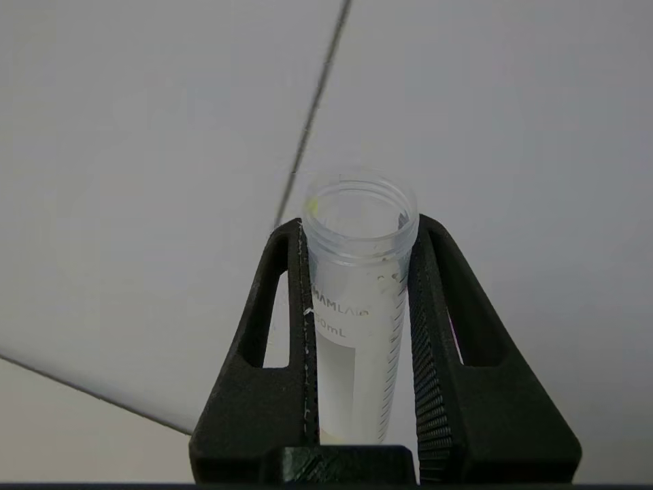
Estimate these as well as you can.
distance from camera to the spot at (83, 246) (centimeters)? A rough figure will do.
38
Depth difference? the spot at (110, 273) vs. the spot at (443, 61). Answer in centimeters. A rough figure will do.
12
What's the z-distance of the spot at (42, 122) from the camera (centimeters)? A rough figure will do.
33
